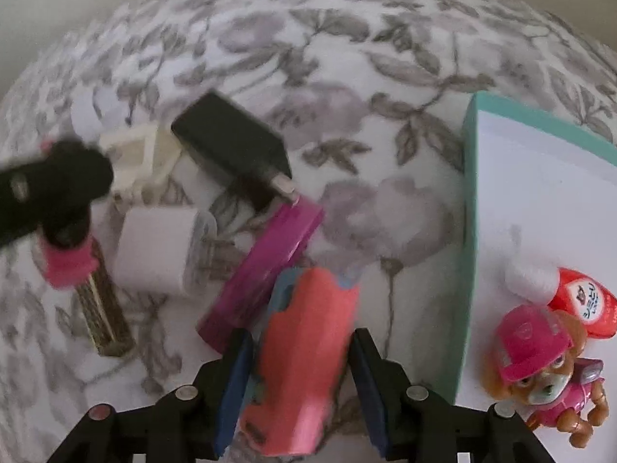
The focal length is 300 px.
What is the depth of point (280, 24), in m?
0.180
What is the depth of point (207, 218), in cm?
13.7
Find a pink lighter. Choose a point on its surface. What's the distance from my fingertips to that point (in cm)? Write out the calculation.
Where the fingertips would meet: at (299, 341), depth ≈ 12.9 cm
Pink lighter: at (247, 292), depth ≈ 12.8 cm
Forward = object depth − fingertip depth = 12.8 − 12.9 = -0.1 cm
Right of the fingertips ≈ -2.3 cm
Down from the fingertips ≈ -2.2 cm
Distance = √(forward² + right² + down²) = √((-0.1)² + (-2.3)² + (-2.2)²) = 3.2 cm
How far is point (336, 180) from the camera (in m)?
0.145
